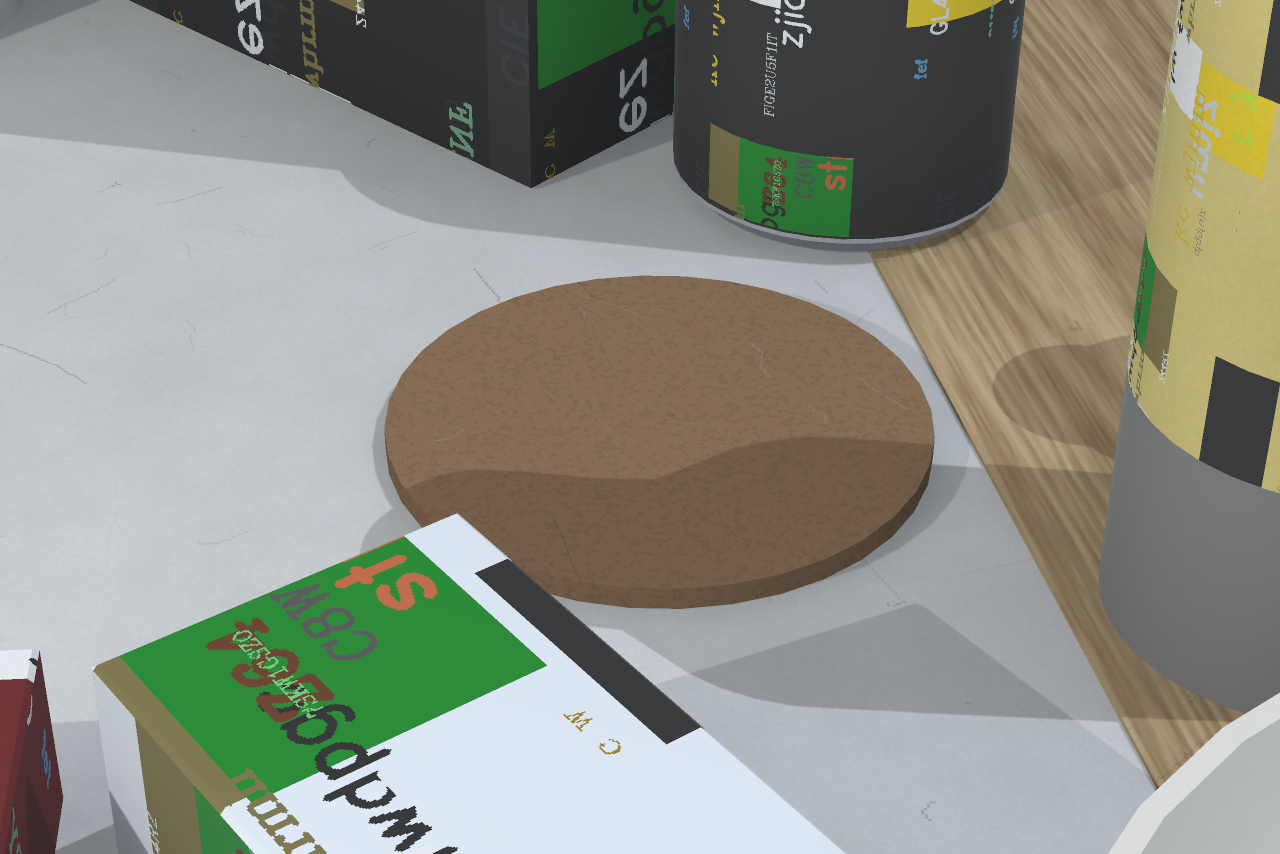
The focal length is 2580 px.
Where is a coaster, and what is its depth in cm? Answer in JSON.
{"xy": [663, 439], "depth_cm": 43.2}
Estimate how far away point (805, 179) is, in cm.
47.7
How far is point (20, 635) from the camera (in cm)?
39.5
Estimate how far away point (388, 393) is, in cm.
45.0
